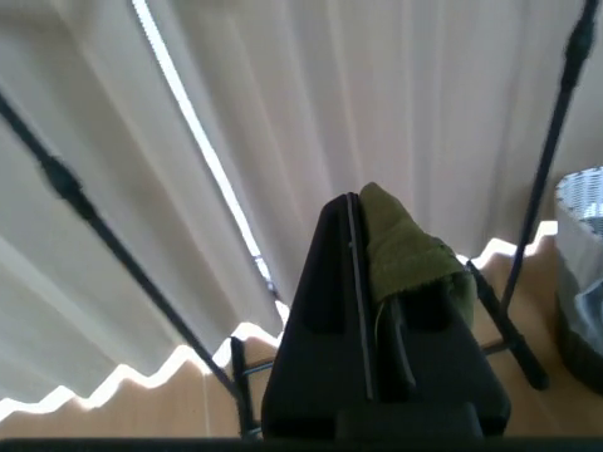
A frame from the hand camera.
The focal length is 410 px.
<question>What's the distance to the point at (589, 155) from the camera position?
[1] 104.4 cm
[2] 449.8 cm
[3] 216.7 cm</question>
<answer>[1]</answer>
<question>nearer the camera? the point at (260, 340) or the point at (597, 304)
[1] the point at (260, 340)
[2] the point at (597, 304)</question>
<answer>[2]</answer>
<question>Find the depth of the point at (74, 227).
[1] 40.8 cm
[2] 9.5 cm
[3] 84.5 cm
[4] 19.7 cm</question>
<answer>[3]</answer>
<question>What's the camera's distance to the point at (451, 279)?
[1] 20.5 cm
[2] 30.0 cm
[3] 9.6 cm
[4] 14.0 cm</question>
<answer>[3]</answer>
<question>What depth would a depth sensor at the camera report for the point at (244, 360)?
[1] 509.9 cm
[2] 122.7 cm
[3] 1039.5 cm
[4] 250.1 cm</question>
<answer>[2]</answer>
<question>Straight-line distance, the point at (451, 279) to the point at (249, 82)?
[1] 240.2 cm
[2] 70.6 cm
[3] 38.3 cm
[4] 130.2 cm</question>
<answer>[2]</answer>
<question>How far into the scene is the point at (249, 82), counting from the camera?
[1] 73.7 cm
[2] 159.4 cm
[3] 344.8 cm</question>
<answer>[1]</answer>
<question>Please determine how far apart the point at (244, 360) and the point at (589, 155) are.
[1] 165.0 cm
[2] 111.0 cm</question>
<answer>[2]</answer>
